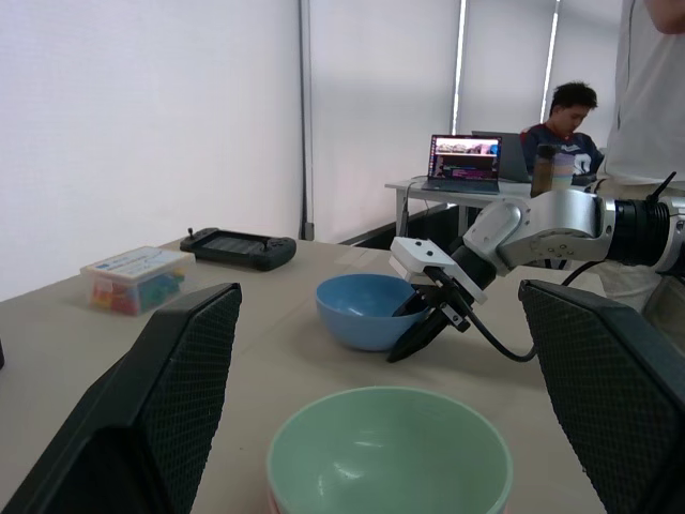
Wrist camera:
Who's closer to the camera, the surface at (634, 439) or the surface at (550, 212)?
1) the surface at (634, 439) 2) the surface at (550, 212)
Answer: 1) the surface at (634, 439)
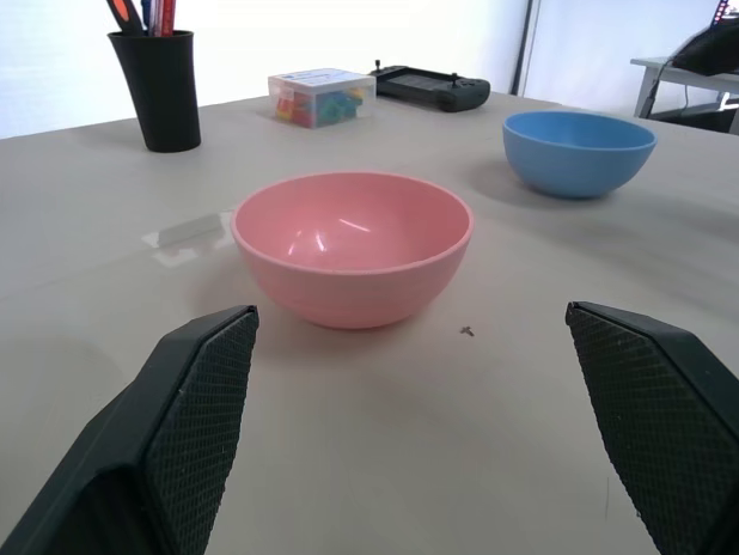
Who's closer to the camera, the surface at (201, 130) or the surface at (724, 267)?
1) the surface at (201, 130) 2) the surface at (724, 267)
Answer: 2) the surface at (724, 267)
